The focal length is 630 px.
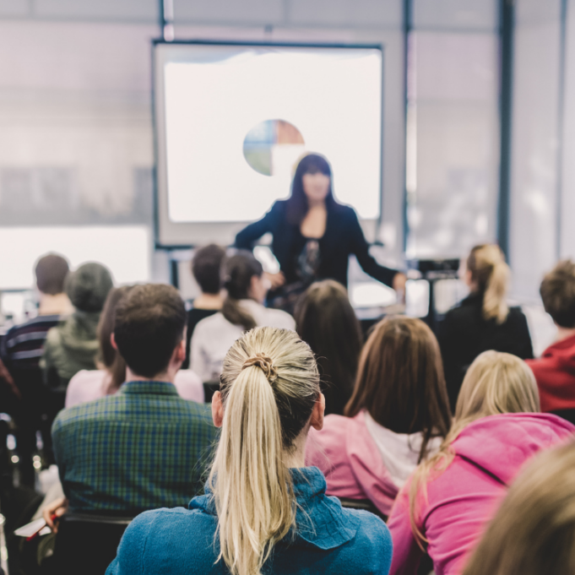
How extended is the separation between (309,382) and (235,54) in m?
4.46

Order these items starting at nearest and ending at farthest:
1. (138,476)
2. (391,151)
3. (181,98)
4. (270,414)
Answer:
1. (270,414)
2. (138,476)
3. (181,98)
4. (391,151)

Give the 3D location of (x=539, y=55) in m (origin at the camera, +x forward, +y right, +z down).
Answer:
(5.37, 2.15, -1.98)

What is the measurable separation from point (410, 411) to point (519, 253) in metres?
4.65

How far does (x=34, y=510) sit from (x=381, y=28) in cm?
508

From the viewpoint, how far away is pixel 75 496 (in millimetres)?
1440

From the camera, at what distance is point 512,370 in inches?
58.6

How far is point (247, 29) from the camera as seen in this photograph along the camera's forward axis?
5.44 meters

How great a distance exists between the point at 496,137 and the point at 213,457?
5.32m

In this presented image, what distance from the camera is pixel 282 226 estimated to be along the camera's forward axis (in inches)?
130

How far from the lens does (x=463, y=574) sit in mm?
474

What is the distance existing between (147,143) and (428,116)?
2529mm

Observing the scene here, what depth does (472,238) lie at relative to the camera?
19.6ft

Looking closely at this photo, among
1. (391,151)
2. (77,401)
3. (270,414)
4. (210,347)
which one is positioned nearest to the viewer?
(270,414)

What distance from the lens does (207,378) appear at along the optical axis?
2586 millimetres

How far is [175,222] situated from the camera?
200 inches

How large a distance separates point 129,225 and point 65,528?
14.4 ft

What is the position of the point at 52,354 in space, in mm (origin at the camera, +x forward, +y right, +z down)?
(2667, -990, 281)

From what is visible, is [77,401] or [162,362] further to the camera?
[77,401]

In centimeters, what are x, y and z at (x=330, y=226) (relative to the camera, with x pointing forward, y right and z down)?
(328, 22, -32)

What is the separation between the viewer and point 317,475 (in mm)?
922

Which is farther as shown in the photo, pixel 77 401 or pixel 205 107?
pixel 205 107

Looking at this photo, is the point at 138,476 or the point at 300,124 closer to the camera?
the point at 138,476
